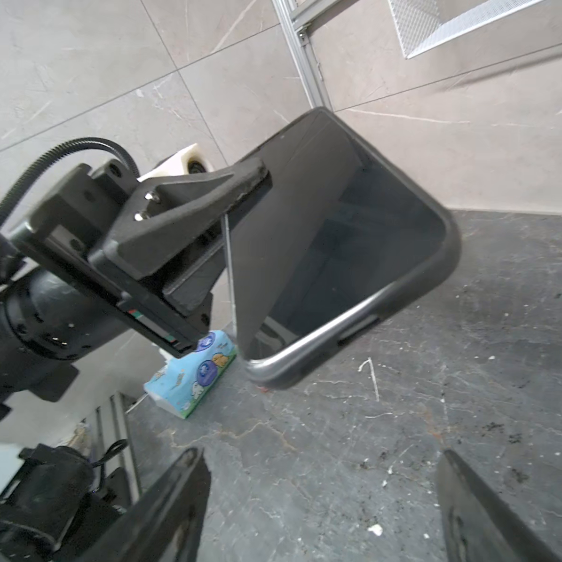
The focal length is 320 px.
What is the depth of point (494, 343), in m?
0.381
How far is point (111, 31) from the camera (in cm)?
53.4
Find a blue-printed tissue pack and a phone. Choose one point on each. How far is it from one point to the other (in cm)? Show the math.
Blue-printed tissue pack: at (181, 383), depth ≈ 49.6 cm
Phone: at (344, 265), depth ≈ 9.7 cm
Offset across the image ≈ 27.4 cm
Depth offset = 49.6 - 9.7 = 39.9 cm
Distance = √(offset across the image² + depth offset²) = √(27.4² + 39.9²) = 48.4 cm
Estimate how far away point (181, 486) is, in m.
0.077
